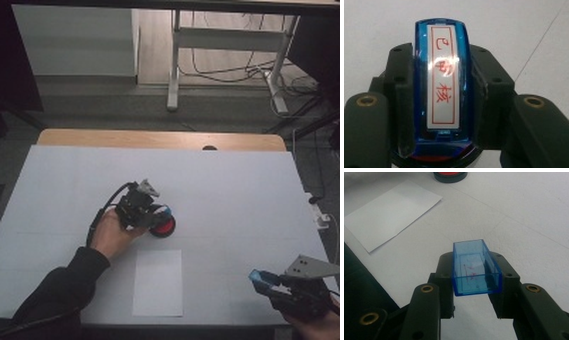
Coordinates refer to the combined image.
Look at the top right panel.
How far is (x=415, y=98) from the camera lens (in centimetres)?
9.5

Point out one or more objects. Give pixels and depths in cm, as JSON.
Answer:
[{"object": "blue stamp", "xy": [441, 89], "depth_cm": 9.6}]

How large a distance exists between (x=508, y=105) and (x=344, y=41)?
0.375 feet

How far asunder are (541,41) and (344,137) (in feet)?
0.515

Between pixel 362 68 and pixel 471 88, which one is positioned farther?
pixel 362 68

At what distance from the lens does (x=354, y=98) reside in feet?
0.252

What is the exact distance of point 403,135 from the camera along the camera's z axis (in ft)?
0.292

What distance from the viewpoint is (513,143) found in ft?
0.273

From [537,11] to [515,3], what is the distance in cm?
1.8

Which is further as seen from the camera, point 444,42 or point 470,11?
point 470,11

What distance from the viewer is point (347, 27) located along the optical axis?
154 mm

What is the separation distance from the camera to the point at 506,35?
178mm

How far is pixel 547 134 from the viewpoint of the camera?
69 millimetres

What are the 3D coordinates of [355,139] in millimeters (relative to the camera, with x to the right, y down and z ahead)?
(-26, 14, 59)

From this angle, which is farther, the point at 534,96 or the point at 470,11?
the point at 470,11

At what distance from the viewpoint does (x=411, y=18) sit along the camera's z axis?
167 millimetres

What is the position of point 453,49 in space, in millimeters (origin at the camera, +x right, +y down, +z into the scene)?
(-2, -14, 102)

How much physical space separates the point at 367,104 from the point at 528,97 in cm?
5.4
